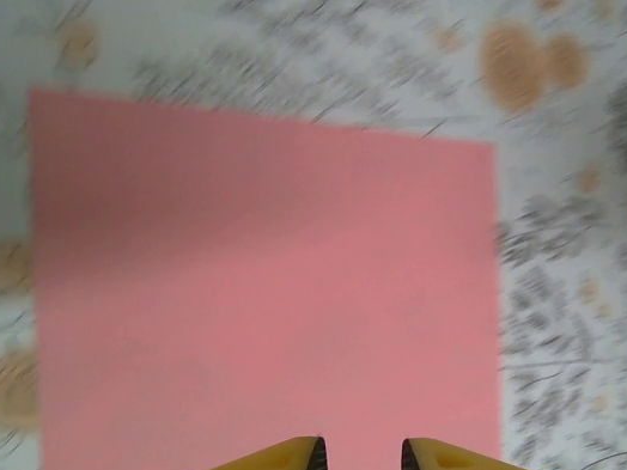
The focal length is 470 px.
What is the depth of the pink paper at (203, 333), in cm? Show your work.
Actual size ≈ 19.3 cm
Endpoints: (40, 333), (497, 333)
Apparent size = 497 - 40 = 457 px
Depth = focal length × actual size / apparent size = 470 × 19.3 / 457 = 19.8 cm
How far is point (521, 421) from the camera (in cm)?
24.4
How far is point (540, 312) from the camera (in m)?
0.250
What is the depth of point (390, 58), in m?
0.209
